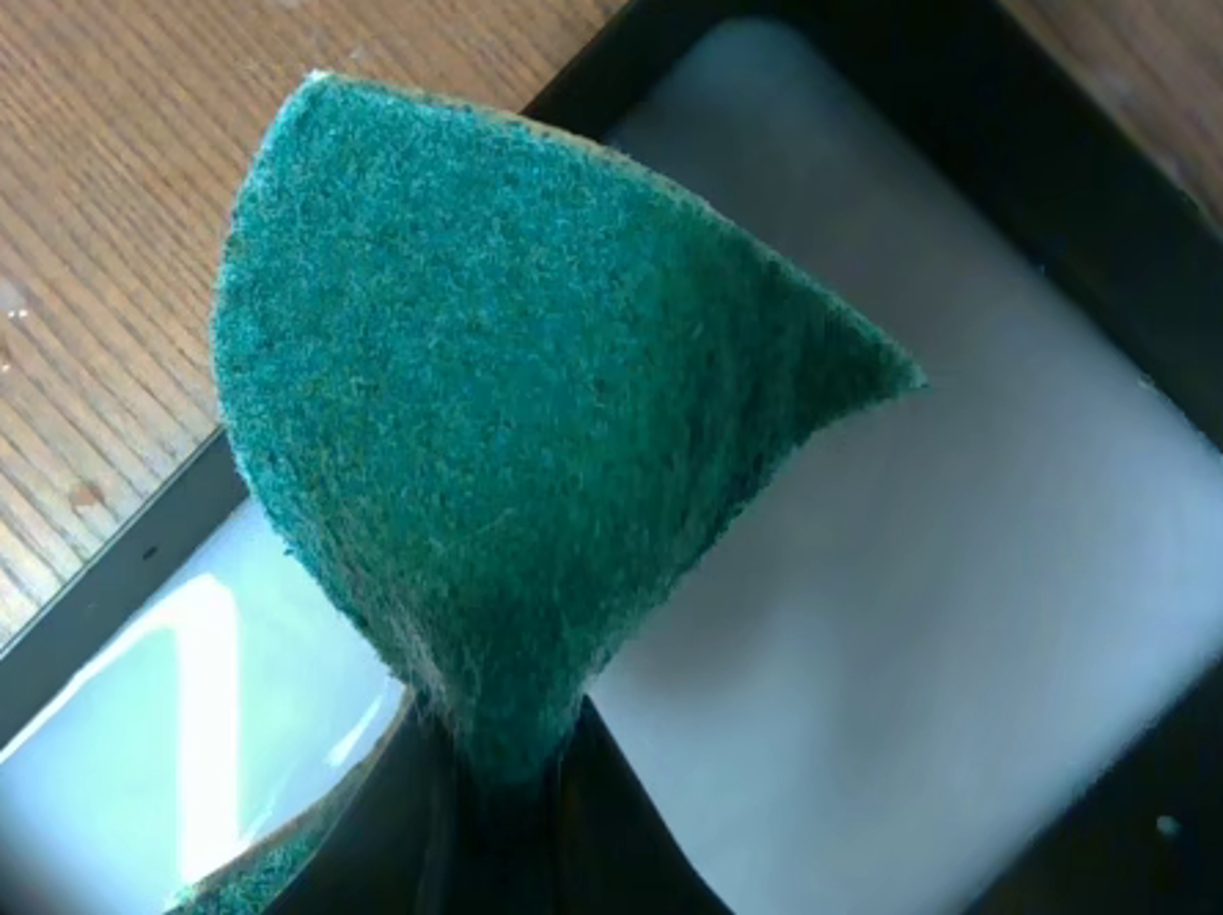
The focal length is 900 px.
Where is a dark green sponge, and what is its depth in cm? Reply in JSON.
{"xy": [534, 364], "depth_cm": 8.0}
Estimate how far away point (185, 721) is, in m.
0.19
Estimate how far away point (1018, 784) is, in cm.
19.0
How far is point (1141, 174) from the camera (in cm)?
16.9
